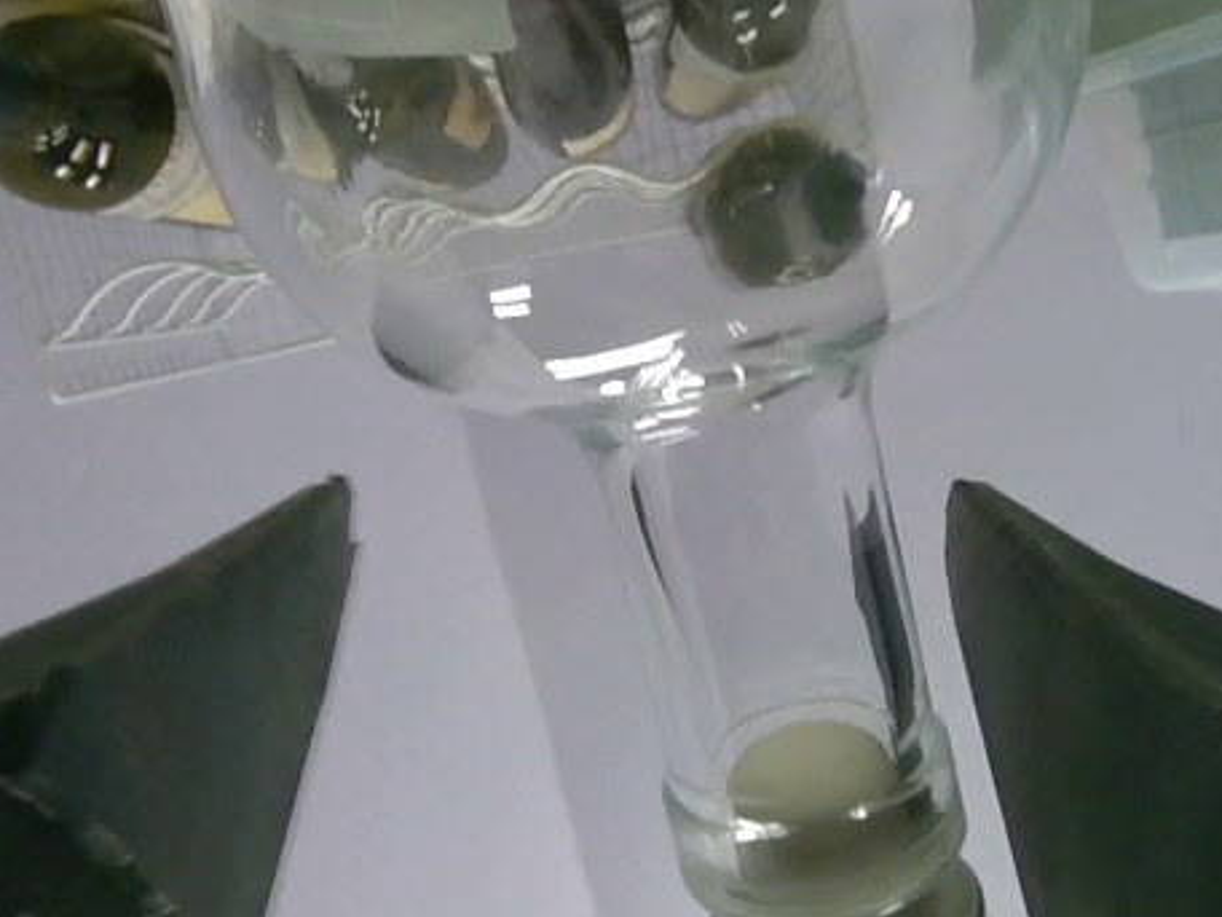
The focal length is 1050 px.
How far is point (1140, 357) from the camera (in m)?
0.626
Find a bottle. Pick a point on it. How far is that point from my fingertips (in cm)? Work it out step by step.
Where the fingertips would meet: pixel (650, 486), depth ≈ 14.9 cm
Bottle: pixel (68, 100), depth ≈ 36.8 cm
Ahead = object depth − fingertip depth = 36.8 − 14.9 = 21.9 cm
Right of the fingertips ≈ -21.4 cm
Down from the fingertips ≈ -10.7 cm
Distance = √(ahead² + right² + down²) = √(21.9² + (-21.4)² + (-10.7)²) = 32.4 cm
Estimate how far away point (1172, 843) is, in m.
0.068
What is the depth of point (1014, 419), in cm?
66.8
